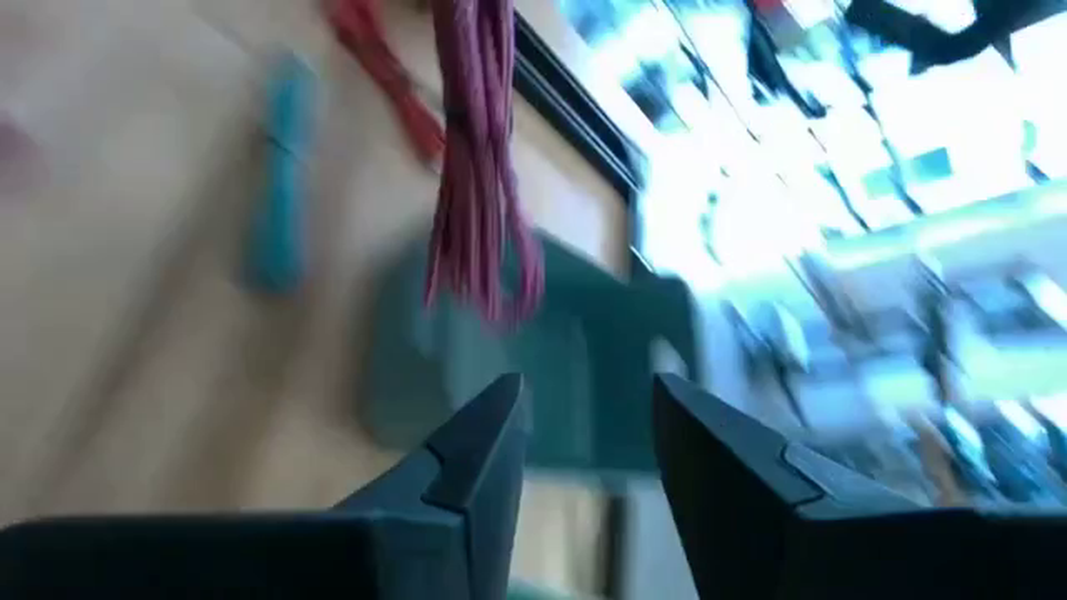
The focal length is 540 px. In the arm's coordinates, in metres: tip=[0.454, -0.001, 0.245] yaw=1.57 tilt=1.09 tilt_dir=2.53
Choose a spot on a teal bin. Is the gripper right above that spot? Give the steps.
Teal bin: pixel (579, 349)
Going straight down, the gripper lands at: (186, 490)
Offset right in the image ≈ 0.301 m
Offset up in the image ≈ 0.158 m
Image right, in the arm's axes = (cos(yaw), sin(yaw)) = (cos(1.57), sin(1.57)) = (0.001, 1.000)
Image up, in the arm's axes = (-sin(yaw), cos(yaw)) = (-1.000, 0.001)
Move = offset right × image right + offset up × image up = 0.301 × (0.001, 1.000) + 0.158 × (-1.000, 0.001) = (-0.158, 0.301) m
New position = tip + move = (0.454, -0.001) + (-0.158, 0.301) = (0.296, 0.300) m
Length of the move = √((-0.158)² + 0.301²) = 0.340 m
Lined up (within 0.02 m)? 0.340 ≥ 0.02, so no
